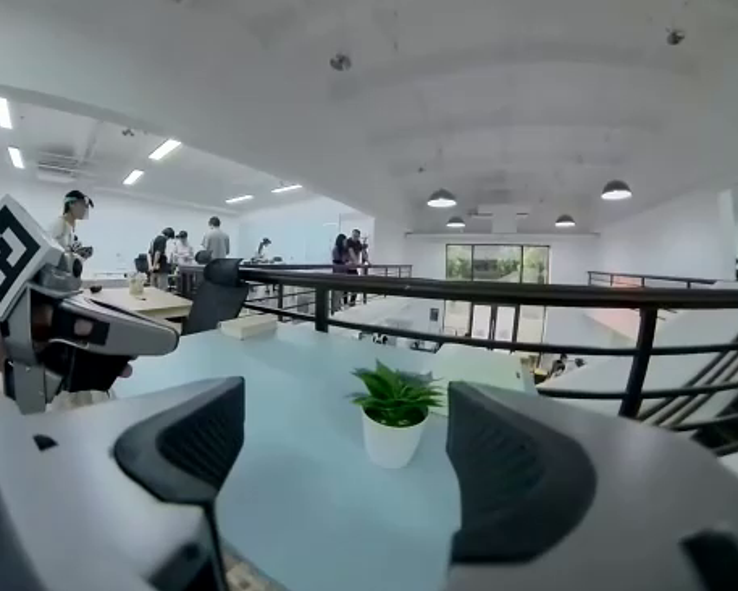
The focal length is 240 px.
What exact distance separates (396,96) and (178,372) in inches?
162.62

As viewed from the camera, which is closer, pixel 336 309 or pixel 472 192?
pixel 336 309

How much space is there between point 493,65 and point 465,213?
14.413 ft

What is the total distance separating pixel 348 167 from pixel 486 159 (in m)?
3.061

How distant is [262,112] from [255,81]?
1.185ft

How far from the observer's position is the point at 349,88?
283.9 cm

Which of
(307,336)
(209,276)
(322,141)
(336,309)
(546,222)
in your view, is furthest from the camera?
(546,222)

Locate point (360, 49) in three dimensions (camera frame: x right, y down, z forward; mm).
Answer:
(-22, -3020, 2131)

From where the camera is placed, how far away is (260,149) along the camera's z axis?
2.264 meters

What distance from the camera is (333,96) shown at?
3.003 metres

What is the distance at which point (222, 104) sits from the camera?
1670mm

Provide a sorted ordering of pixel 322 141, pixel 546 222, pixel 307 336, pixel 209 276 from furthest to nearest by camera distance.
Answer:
1. pixel 546 222
2. pixel 322 141
3. pixel 209 276
4. pixel 307 336

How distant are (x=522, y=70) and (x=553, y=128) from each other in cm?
156.6

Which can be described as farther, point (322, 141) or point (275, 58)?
point (322, 141)

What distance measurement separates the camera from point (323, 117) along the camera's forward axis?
305.5cm

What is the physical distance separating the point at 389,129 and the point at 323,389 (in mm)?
4679

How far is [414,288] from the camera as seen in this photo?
967mm

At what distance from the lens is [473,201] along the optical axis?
19.903ft

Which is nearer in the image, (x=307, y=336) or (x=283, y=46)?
(x=307, y=336)

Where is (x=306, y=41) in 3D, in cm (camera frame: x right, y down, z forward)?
(-67.7, -298.8, 190.8)

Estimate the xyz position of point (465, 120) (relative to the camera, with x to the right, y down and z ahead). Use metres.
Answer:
(1.719, -2.903, 3.400)

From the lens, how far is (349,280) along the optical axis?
108.9 centimetres

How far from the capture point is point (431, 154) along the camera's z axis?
15.074ft
